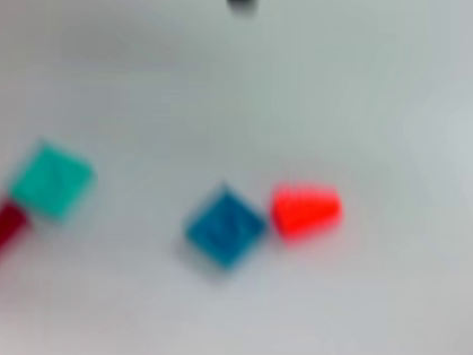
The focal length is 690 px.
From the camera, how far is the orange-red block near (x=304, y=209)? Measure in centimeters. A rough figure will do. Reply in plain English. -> The camera is separated from the orange-red block near (x=304, y=209) by 34 centimeters.
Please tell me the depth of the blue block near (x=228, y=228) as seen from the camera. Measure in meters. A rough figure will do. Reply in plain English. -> The blue block near (x=228, y=228) lies at roughly 0.33 meters from the camera.
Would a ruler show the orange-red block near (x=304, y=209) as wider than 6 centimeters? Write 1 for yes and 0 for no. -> 0
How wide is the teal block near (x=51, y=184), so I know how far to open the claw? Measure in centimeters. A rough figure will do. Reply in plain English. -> The teal block near (x=51, y=184) measures 3 centimeters across.
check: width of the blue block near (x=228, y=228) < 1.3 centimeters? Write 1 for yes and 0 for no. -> 0
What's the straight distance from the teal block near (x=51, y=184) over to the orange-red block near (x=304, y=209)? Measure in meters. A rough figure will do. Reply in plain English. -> A string stretched from the teal block near (x=51, y=184) to the orange-red block near (x=304, y=209) would measure 0.12 meters.
